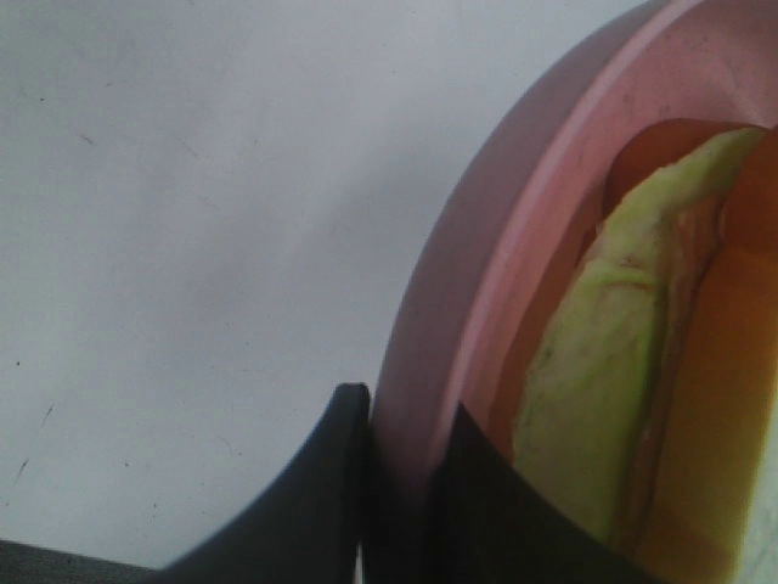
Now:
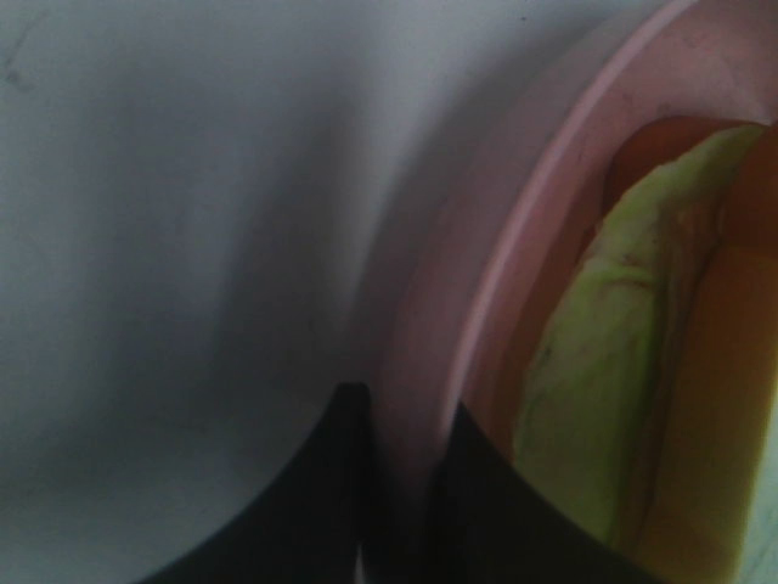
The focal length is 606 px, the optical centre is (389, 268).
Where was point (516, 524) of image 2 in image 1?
on the gripper
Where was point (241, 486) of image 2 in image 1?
[205, 203]
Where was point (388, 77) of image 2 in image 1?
[327, 78]
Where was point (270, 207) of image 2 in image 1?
[260, 101]
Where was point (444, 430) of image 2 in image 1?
on the gripper
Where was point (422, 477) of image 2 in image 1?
on the gripper
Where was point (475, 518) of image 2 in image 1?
on the gripper
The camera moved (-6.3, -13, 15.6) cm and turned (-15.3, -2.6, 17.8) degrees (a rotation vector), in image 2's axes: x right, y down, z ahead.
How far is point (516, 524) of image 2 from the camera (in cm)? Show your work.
Match in image 1: it moves with the camera, so can't triangulate
Depth by eye ≈ 7.1 cm
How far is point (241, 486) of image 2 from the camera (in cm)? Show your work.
Match in image 1: (205, 203)
Lens distortion: small
With the camera's turn undone = (205, 203) rotated by (15.3, 2.6, -17.8) degrees = (188, 95)
Disparity in y = 95 - 486 = -391 px
Pixels from centre = 95 - 268 = -173 px
Depth = (focal length × move down - pixels from centre × move ahead) / disparity = (606 × (-13) - (-173) × 15.6) / (-391) = (-7878 - (-2698.8)) / (-391) = -5179.2 / (-391) = 13.2 cm
